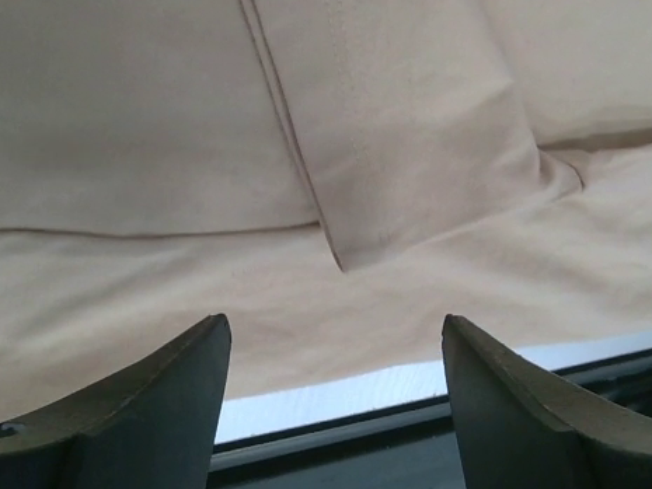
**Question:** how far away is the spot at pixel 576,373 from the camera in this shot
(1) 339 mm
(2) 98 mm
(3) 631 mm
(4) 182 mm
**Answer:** 1

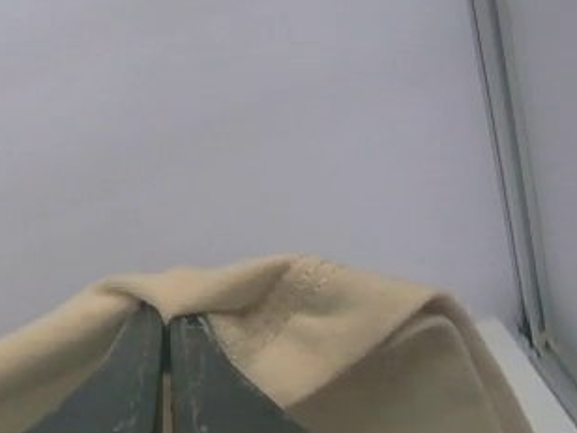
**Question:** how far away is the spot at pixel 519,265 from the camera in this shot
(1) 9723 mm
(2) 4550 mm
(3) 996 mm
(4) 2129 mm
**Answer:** 3

